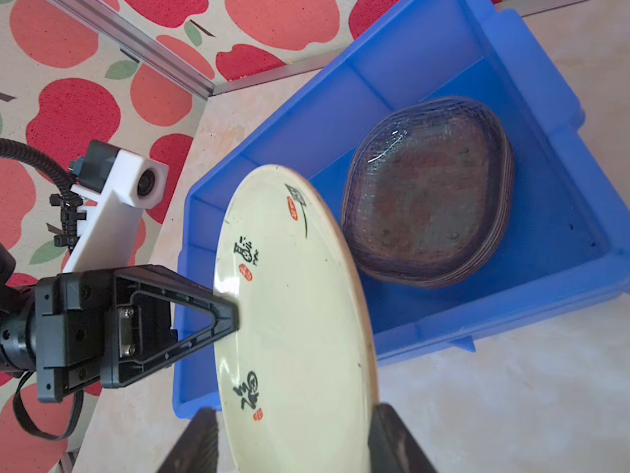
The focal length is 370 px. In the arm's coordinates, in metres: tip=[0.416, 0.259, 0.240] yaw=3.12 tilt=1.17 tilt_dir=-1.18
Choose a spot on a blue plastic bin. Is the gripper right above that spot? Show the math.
Blue plastic bin: pixel (440, 47)
Spot straight below the gripper: (531, 438)
Error right in the picture ~ 0.026 m, ignoring height (the point only appears left of the landing spot because of the viewpoint)
Error up in the picture ~ 0.278 m
Picture right, in the arm's axes = (cos(yaw), sin(yaw)) = (cos(3.12), sin(3.12)) = (-1.000, 0.022)
Picture up, in the arm's axes = (-sin(yaw), cos(yaw)) = (-0.022, -1.000)
Move = error right * picture right + error up * picture up = 0.026 * (-1.000, 0.022) + 0.278 * (-0.022, -1.000) = (-0.032, -0.277) m
Target = tip + move = (0.416, 0.259) + (-0.032, -0.277) = (0.384, -0.018) m
Length of the move = sqrt((-0.032)**2 + (-0.277)**2) = 0.279 m
Lined up (within 0.02 m)? 0.279 >= 0.02, so no
